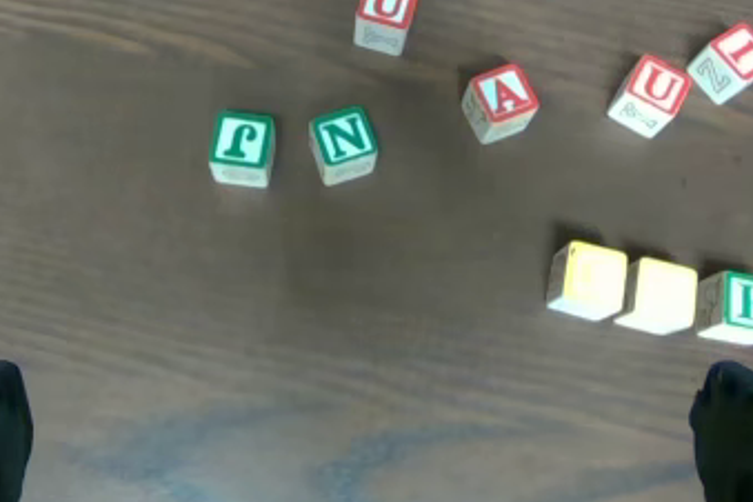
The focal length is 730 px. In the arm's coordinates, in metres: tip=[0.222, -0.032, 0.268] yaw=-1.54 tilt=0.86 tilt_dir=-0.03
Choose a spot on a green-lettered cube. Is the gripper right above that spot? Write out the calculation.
Green-lettered cube: at (245, 134)
Spot straight below the gripper: (310, 444)
Gap right in the image ≈ -0.039 m
Gap up in the image ≈ 0.148 m
Image right, in the arm's axes = (cos(yaw), sin(yaw)) = (cos(-1.54), sin(-1.54)) = (0.031, -1.000)
Image up, in the arm's axes = (-sin(yaw), cos(yaw)) = (1.000, 0.031)
Move = gap right · image right + gap up · image up = -0.039 · (0.031, -1.000) + 0.148 · (1.000, 0.031) = (0.147, 0.044) m
Target = tip + move = (0.222, -0.032) + (0.147, 0.044) = (0.369, 0.012) m
Distance to move = √(0.147² + 0.044²) = 0.153 m
Lined up (within 0.02 m)? 0.153 ≥ 0.02, so no
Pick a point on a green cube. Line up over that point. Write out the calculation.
Green cube: at (738, 296)
Spot straight below the gripper: (310, 444)
Gap right in the image ≈ 0.210 m
Gap up in the image ≈ 0.069 m
Image right, in the arm's axes = (cos(yaw), sin(yaw)) = (cos(-1.54), sin(-1.54)) = (0.031, -1.000)
Image up, in the arm's axes = (-sin(yaw), cos(yaw)) = (1.000, 0.031)
Move = gap right · image right + gap up · image up = 0.210 · (0.031, -1.000) + 0.069 · (1.000, 0.031) = (0.076, -0.208) m
Target = tip + move = (0.222, -0.032) + (0.076, -0.208) = (0.298, -0.240) m
Distance to move = √(0.076² + (-0.208)²) = 0.221 m
Lined up to begin with (within 0.02 m)? 0.221 ≥ 0.02, so no
